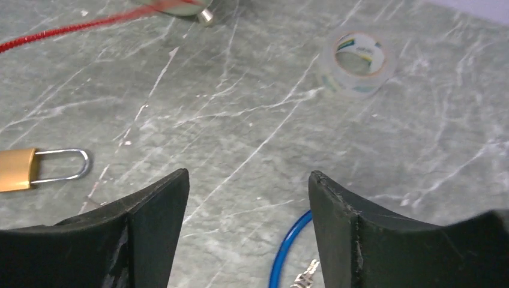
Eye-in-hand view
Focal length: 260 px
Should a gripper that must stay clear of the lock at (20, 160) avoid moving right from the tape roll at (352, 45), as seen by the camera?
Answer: no
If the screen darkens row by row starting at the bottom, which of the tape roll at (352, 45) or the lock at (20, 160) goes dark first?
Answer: the lock
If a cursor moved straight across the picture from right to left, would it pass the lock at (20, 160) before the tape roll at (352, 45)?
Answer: no
